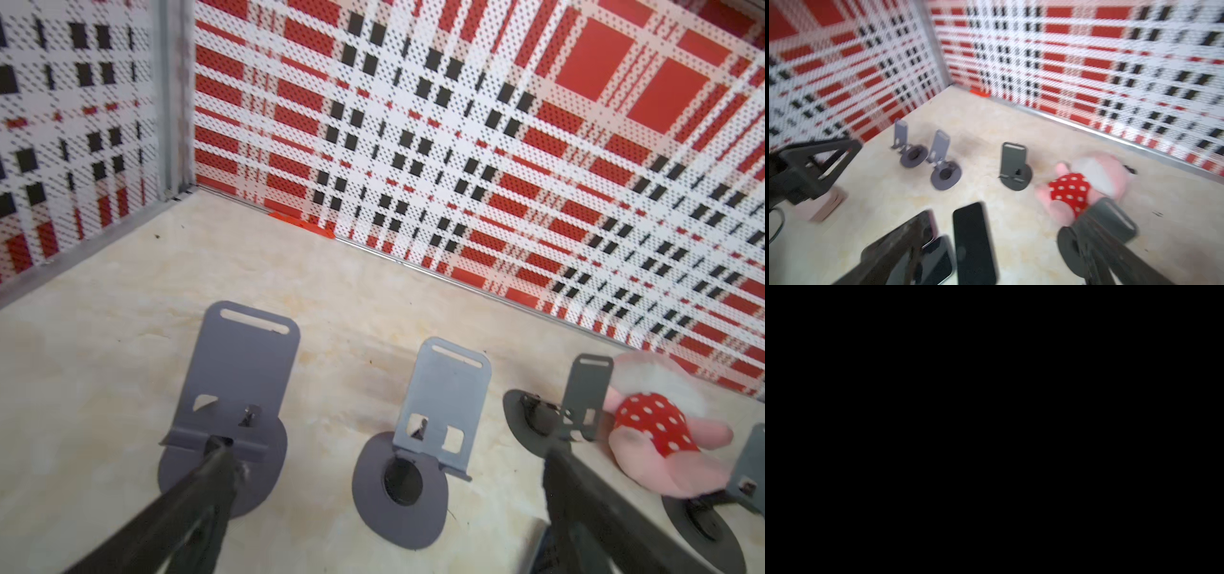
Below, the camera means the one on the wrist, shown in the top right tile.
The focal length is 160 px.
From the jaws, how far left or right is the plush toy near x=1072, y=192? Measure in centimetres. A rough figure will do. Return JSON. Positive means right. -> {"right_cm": 14}
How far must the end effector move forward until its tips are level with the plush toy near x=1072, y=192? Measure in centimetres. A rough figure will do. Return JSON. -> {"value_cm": 16}
